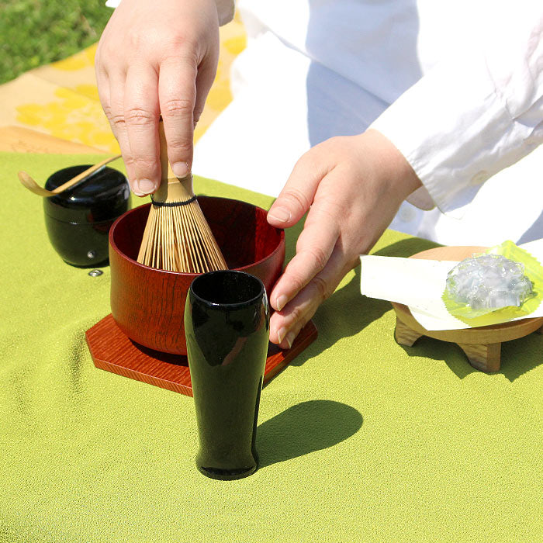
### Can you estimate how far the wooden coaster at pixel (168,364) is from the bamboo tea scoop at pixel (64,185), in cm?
Roughly 16.0 centimeters.

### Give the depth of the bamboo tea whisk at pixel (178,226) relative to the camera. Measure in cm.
Its depth is about 60.2 centimeters.

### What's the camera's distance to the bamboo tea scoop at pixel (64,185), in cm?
Close to 69.6 centimeters.

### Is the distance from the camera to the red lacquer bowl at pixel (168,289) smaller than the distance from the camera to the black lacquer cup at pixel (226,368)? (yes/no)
No.

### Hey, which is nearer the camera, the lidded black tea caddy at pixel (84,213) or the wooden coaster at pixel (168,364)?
Going with the wooden coaster.

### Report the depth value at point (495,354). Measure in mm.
Close to 613 millimeters.

